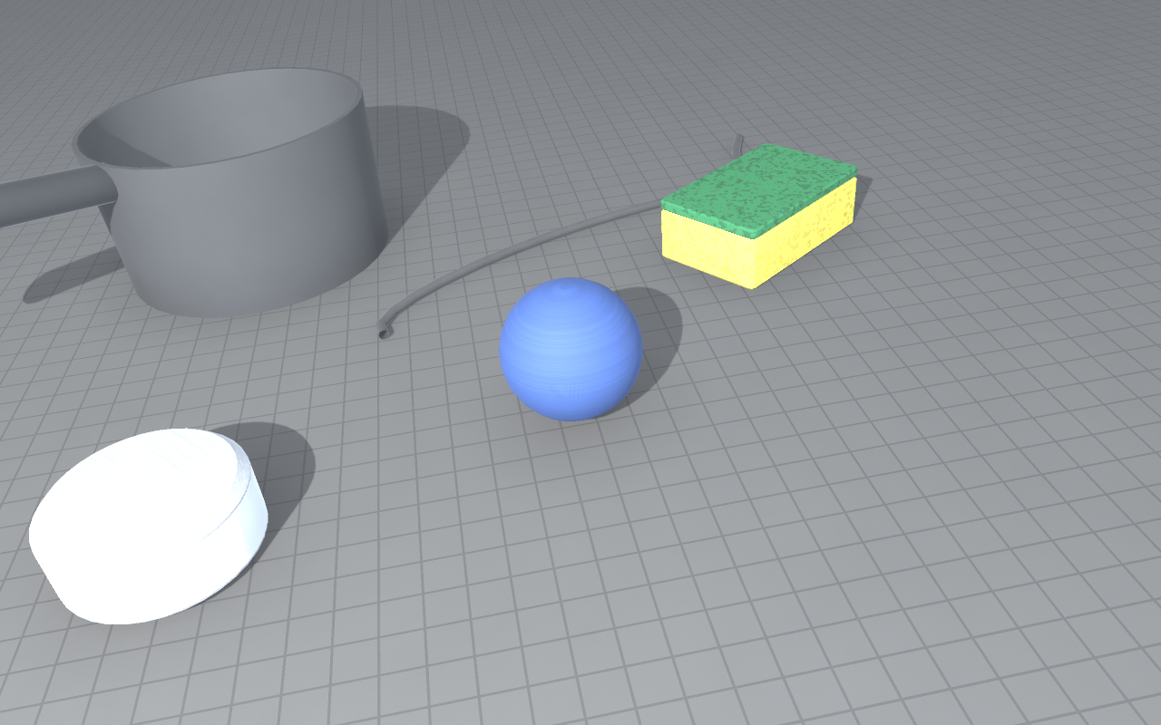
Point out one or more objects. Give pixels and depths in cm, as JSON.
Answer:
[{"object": "pot", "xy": [230, 207], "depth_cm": 51.3}]

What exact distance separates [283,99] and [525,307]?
0.330 meters

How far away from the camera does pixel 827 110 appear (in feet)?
2.443

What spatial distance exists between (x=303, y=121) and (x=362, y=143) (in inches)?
4.26

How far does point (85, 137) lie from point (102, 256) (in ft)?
0.326

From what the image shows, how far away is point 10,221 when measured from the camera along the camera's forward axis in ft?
1.553

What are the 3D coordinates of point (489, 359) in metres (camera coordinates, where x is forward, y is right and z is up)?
(0.493, -0.048, 0.002)

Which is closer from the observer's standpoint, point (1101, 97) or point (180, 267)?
point (180, 267)

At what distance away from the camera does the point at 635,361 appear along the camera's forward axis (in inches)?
16.49

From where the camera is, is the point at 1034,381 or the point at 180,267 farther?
the point at 180,267

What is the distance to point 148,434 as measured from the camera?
1.327ft

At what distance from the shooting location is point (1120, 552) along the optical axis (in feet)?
1.155

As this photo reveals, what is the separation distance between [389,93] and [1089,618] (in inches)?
28.72

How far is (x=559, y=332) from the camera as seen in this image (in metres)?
0.402

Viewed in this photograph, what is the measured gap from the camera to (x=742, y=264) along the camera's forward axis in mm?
522

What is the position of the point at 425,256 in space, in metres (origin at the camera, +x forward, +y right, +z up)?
(0.595, -0.098, 0.068)

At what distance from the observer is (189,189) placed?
504mm

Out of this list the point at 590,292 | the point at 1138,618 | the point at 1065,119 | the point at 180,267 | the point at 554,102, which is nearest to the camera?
the point at 1138,618
